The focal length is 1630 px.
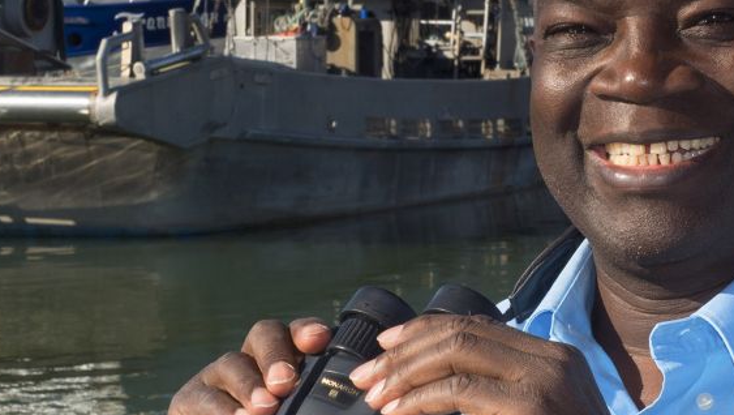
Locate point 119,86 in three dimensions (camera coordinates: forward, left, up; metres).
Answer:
(13.42, 2.03, 0.99)

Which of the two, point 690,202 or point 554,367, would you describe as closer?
point 554,367

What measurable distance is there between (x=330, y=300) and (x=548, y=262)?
9.44 metres

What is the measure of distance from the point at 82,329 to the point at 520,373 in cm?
925

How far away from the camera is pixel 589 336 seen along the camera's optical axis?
178 centimetres

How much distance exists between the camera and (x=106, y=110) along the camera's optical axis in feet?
43.7

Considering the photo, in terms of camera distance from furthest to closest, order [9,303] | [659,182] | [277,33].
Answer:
[277,33] > [9,303] > [659,182]

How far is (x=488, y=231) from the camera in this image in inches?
614

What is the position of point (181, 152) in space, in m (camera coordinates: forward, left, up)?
(14.48, 1.64, 0.49)

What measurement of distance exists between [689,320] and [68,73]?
13371mm

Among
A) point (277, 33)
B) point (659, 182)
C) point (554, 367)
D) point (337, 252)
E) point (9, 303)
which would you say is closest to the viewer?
point (554, 367)

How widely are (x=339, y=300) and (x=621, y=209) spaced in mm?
9802

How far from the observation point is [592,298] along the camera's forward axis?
1848 mm

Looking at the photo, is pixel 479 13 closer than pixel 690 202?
No

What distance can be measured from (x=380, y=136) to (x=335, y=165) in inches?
26.2

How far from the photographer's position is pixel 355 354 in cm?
146

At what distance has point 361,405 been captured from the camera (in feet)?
4.60

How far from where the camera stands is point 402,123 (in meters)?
16.8

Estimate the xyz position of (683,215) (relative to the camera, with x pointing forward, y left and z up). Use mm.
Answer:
(1631, -318, -8)

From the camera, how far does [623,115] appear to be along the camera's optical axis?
5.35 feet

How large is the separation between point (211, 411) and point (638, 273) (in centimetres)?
46

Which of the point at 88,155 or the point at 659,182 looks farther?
the point at 88,155

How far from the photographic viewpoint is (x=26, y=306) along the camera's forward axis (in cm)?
1126
